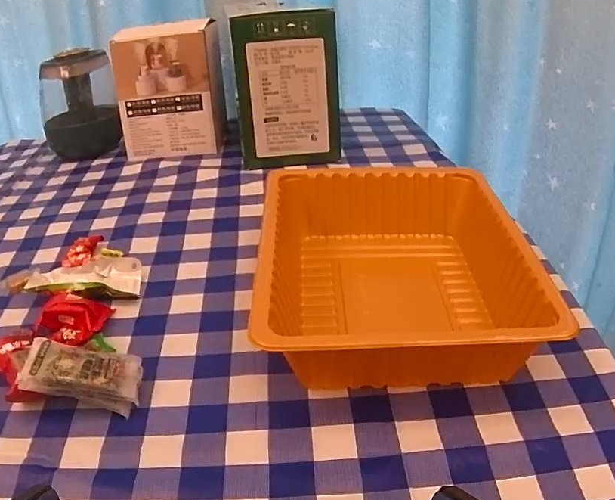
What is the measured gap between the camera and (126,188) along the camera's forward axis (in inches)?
27.78

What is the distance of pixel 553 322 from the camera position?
1.174 feet

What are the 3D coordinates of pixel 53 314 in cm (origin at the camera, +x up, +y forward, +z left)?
(-4.9, 44.3, 21.3)

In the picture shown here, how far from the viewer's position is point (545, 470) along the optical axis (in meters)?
0.32

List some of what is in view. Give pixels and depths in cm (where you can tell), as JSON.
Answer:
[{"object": "white-green pouch", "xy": [96, 281], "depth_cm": 49.5}, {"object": "dark glass jar", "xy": [78, 107]}, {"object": "clear green-printed pack", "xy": [84, 371]}, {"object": "green box", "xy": [288, 84], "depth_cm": 68.6}, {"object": "white box", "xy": [168, 88], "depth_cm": 75.3}, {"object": "orange plastic tray", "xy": [270, 284], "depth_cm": 40.0}]

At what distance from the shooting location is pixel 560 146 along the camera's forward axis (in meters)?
0.97

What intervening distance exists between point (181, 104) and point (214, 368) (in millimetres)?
470

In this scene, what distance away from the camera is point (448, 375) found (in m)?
0.37

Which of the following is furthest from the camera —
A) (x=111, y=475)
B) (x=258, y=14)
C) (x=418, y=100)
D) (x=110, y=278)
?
(x=418, y=100)

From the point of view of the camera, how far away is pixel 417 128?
870mm

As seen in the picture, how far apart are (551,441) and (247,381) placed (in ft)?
0.72

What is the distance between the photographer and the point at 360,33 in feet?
3.05

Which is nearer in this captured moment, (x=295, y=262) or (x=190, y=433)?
(x=190, y=433)

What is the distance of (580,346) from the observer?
418 millimetres

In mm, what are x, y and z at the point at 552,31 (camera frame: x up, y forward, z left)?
(392, 873, -427)

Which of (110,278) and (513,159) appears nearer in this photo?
(110,278)

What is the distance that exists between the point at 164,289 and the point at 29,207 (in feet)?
0.99

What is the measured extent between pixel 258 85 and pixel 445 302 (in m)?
0.36
